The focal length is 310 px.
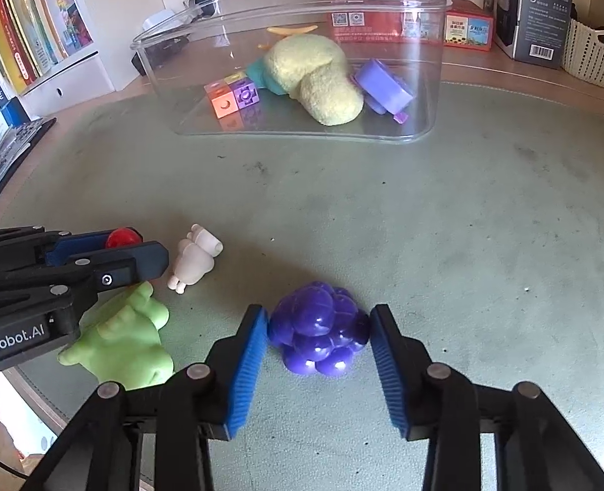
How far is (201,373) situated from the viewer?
7.7cm

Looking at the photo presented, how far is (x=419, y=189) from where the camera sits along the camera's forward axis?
0.550ft

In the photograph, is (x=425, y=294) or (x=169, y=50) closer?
(x=425, y=294)

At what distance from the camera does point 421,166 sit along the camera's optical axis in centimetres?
17.8

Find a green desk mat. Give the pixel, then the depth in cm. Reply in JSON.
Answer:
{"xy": [504, 229], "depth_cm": 14.2}

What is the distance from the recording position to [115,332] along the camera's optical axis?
10.5cm

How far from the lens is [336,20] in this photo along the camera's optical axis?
13.4 cm

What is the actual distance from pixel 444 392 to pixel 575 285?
0.385 feet

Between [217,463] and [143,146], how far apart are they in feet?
0.86

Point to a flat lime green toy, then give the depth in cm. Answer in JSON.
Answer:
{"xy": [125, 346], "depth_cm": 10.6}

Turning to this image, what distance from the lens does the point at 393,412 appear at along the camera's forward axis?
75 mm

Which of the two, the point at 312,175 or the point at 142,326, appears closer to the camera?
the point at 142,326

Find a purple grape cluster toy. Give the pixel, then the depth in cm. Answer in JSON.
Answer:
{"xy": [320, 336], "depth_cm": 10.6}

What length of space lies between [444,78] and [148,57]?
0.858 feet

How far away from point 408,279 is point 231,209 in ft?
0.36

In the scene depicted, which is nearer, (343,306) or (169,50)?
(343,306)

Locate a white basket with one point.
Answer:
[593, 52]

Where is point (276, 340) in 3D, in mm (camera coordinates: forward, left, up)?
(117, 10, -37)

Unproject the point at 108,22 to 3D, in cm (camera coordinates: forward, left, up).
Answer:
(32.0, 31.2, 34.0)

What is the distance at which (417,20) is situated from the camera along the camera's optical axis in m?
0.12

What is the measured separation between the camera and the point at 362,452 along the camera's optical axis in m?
0.10
